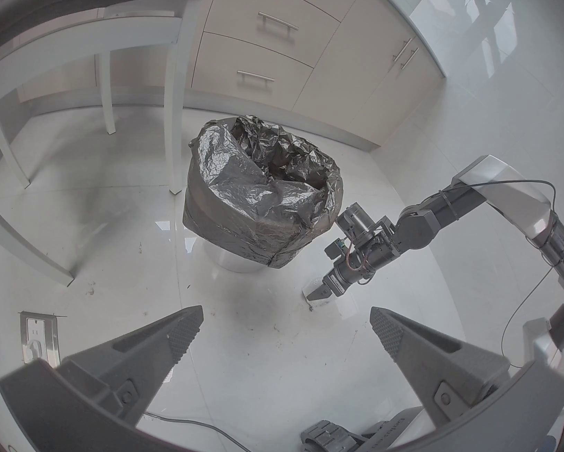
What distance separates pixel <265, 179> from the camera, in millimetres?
around 236 mm
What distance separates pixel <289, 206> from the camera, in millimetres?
around 193 mm
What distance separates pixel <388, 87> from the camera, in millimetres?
around 714 mm
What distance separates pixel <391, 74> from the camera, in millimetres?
around 645 mm
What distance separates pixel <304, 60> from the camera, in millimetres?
around 550 mm
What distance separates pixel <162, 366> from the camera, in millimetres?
around 54 mm
